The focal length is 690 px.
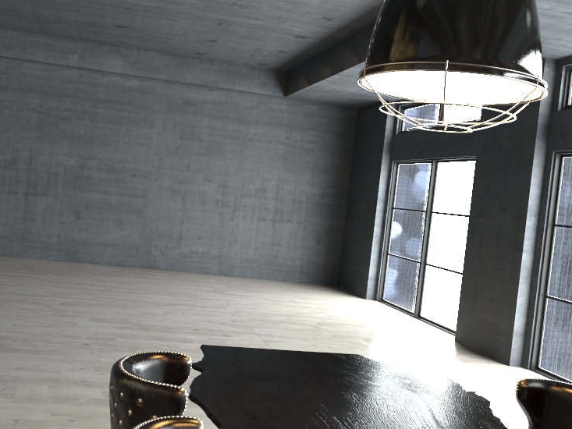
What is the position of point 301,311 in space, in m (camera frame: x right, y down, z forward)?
(0.24, 1.52, 10.95)

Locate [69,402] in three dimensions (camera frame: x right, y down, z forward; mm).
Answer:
(-1654, 1436, 5236)

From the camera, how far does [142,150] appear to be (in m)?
13.7

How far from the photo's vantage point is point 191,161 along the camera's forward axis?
14.0m

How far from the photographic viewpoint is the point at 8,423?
464 cm

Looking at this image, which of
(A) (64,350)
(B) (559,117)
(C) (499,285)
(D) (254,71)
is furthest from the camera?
(D) (254,71)

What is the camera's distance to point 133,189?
1371cm

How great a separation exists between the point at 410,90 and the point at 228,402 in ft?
4.57

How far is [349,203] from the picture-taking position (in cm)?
1471

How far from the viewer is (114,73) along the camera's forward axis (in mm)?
13493

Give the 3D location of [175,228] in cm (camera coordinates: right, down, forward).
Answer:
(-226, 28, 1397)

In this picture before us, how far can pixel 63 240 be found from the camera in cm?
1341

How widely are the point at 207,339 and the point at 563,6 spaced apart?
509 cm

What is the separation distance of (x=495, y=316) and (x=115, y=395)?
7637 millimetres

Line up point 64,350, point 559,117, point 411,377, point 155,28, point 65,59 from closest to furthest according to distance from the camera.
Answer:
1. point 411,377
2. point 64,350
3. point 559,117
4. point 155,28
5. point 65,59

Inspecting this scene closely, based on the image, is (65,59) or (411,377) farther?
(65,59)

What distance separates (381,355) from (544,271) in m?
2.23

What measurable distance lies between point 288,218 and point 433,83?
11927mm

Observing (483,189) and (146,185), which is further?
(146,185)

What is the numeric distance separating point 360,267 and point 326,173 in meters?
2.23

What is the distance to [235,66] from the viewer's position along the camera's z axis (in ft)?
45.7

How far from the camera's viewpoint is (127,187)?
1368 cm

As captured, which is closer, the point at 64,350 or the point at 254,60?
the point at 64,350
